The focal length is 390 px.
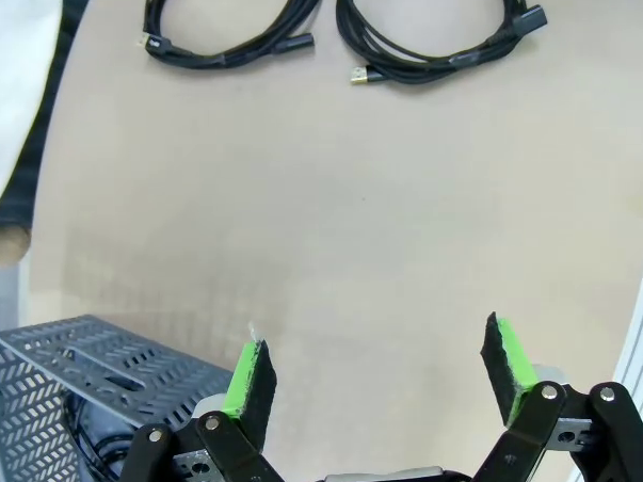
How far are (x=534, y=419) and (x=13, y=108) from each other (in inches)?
18.66

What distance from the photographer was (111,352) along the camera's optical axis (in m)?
0.269

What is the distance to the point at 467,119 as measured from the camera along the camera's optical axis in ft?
0.891

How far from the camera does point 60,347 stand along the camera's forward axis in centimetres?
24.5

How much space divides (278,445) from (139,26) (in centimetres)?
41.8

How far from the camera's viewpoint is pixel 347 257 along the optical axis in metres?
0.291

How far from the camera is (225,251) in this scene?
306mm

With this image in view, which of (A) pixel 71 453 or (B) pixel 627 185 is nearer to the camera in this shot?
(B) pixel 627 185

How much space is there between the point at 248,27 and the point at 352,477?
1.083 ft

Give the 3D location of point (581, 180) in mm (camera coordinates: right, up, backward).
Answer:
(207, 50, -258)

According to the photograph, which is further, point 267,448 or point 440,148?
point 267,448

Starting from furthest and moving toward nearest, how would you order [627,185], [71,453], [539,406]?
[71,453] > [627,185] > [539,406]

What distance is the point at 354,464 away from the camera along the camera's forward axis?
0.297 metres

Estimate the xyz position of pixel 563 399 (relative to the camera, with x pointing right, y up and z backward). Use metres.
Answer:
(0.066, -0.042, -0.084)

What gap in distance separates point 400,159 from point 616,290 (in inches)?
8.48

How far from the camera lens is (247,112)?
29.8 cm

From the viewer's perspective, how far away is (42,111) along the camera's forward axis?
0.331 metres

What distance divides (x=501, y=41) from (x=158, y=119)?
29.2cm

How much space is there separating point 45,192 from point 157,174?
0.154 m

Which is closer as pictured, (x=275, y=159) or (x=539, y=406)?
(x=539, y=406)

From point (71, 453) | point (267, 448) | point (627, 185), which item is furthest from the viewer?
point (71, 453)

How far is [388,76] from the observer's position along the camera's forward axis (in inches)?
10.67

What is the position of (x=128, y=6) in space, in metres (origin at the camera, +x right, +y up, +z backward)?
(-0.198, 0.244, -0.314)
